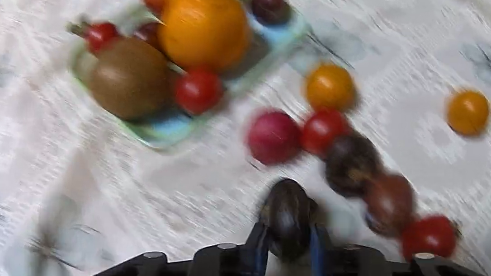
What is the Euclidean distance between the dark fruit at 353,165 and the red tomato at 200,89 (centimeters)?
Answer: 11.3
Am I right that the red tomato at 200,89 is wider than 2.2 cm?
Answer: yes
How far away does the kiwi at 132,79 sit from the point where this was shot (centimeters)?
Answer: 20.2
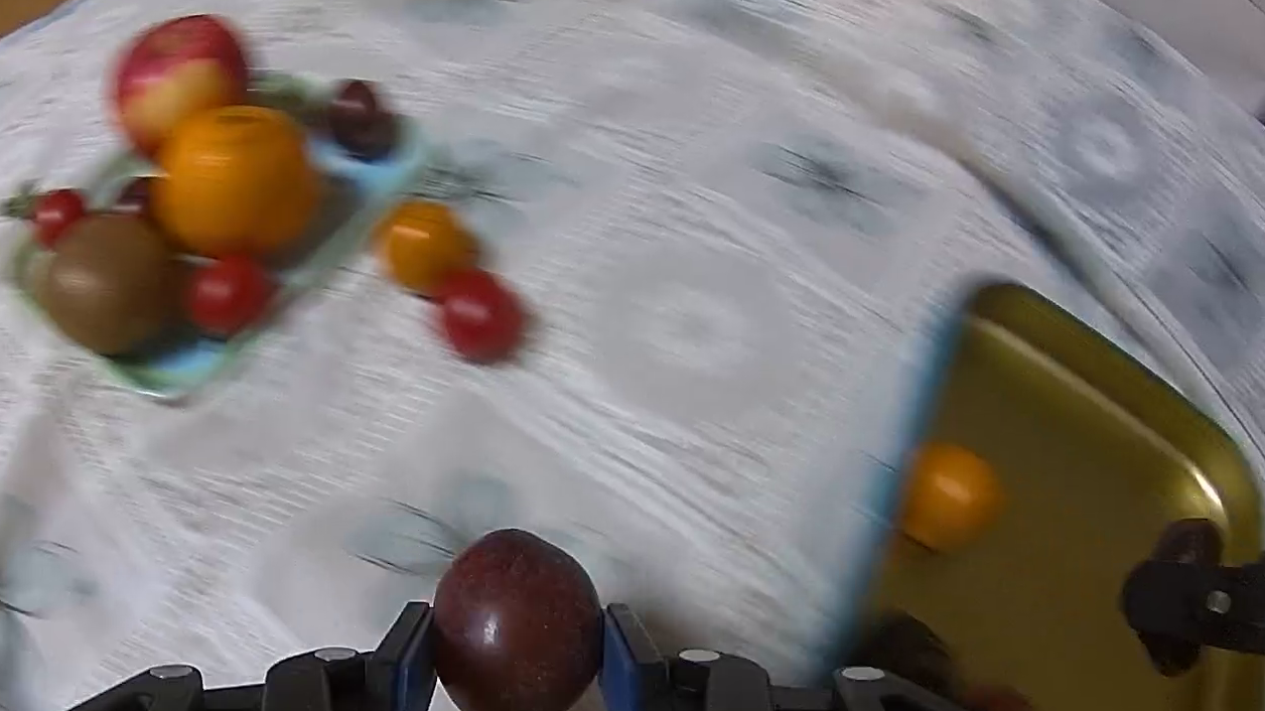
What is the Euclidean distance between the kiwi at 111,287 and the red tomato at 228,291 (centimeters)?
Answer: 4.7
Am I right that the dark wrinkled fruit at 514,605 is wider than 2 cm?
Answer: yes
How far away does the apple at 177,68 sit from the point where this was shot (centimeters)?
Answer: 27.4
